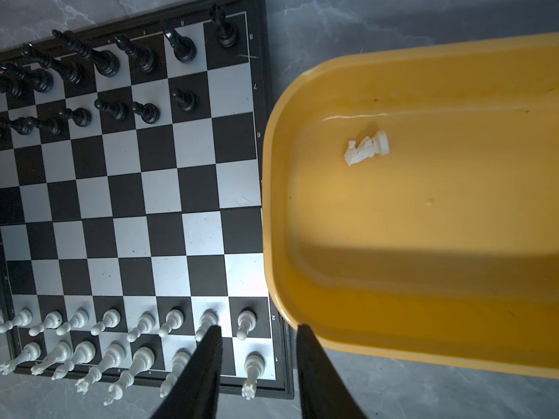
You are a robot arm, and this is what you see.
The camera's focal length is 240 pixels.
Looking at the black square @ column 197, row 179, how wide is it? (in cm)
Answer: 3.4 centimetres
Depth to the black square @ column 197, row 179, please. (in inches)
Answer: 8.0 inches
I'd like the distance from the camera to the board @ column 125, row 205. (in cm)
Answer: 21.8 centimetres
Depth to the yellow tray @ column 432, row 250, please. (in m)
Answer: 0.187 metres
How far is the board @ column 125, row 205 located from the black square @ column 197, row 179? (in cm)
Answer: 7.6 centimetres
